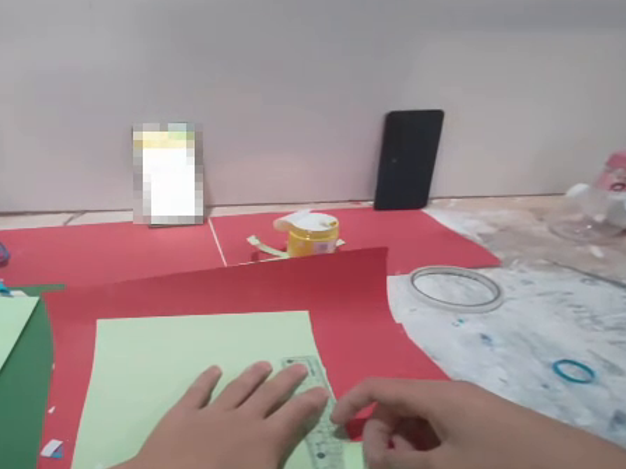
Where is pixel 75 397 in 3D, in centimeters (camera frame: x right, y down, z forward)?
(-17.2, 15.6, 27.8)

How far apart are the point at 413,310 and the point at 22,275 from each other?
1.353 ft

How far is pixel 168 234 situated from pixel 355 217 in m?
0.26

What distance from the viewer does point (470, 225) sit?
25.36 inches

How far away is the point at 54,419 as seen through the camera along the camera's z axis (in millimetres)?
256

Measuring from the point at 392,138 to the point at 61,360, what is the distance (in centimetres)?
53.0

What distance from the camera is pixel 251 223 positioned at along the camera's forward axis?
0.60 metres

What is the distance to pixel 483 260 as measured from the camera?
54.4cm

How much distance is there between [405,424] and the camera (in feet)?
0.90

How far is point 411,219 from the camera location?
0.65 m

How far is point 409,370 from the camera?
0.35m

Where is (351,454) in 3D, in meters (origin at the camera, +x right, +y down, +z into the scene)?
(0.021, 0.154, 0.221)

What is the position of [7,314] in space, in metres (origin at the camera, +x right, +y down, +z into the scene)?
(-0.277, 0.093, 0.350)

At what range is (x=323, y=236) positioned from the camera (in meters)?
0.50

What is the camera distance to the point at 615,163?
0.57 meters
